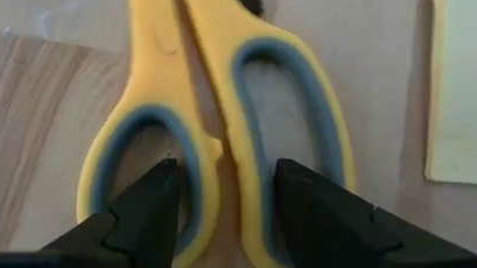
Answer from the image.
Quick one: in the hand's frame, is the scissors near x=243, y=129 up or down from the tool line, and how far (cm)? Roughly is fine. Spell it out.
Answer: two centimetres up
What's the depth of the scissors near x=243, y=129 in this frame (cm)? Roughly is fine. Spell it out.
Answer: nine centimetres
